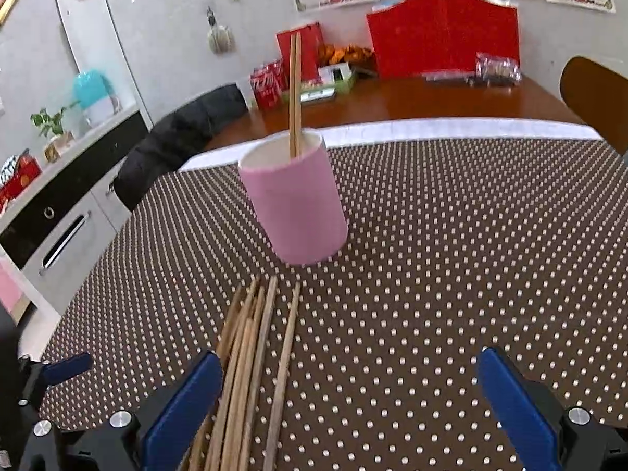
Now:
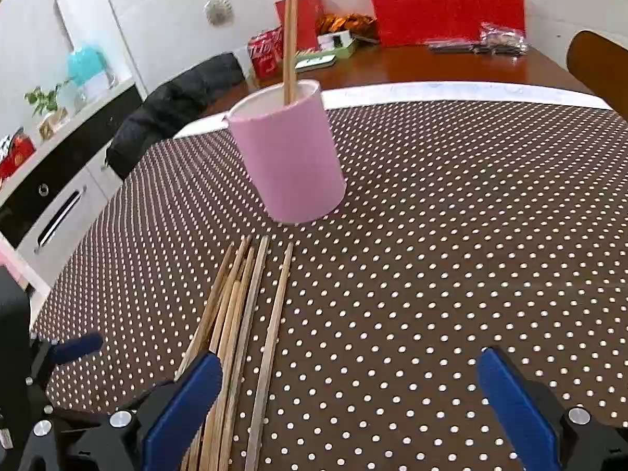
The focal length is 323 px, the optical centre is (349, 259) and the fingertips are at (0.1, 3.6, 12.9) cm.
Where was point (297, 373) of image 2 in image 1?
[306, 403]
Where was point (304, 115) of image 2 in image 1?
[310, 167]
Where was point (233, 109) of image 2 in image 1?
[240, 153]
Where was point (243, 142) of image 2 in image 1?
[254, 189]
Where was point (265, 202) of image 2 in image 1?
[272, 243]
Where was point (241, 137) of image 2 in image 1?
[252, 184]
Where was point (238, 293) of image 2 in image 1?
[251, 330]
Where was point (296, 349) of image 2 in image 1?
[305, 381]
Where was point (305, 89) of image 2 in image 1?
[310, 138]
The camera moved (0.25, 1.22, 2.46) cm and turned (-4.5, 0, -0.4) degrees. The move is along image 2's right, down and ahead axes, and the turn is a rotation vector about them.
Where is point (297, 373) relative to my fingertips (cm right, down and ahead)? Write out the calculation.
Match in image 1: (306, 403)
Lens distortion: small
With the camera's turn undone = (306, 403) rotated by (4.5, 0, 0.4) degrees = (306, 373)
Disparity in x = 306 - 297 = 9 px, too small to triangulate
Depth by eye ≈ 19.3 cm
Right of the camera ≈ -3.3 cm
Down from the camera ≈ 7.2 cm
Offset = (right, down, depth) - fingertips = (-3.3, 7.2, 19.3) - (0.1, 3.6, 12.9) = (-3.4, 3.6, 6.4) cm
Between the fingers? no
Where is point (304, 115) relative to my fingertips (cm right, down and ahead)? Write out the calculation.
Match in image 1: (310, 167)
Lens distortion: too large to triangulate
Depth by eye ≈ 22.2 cm
Right of the camera ≈ -3.4 cm
Down from the camera ≈ -10.7 cm
Offset = (right, down, depth) - fingertips = (-3.4, -10.7, 22.2) - (0.1, 3.6, 12.9) = (-3.5, -14.3, 9.3) cm
Between the fingers? no
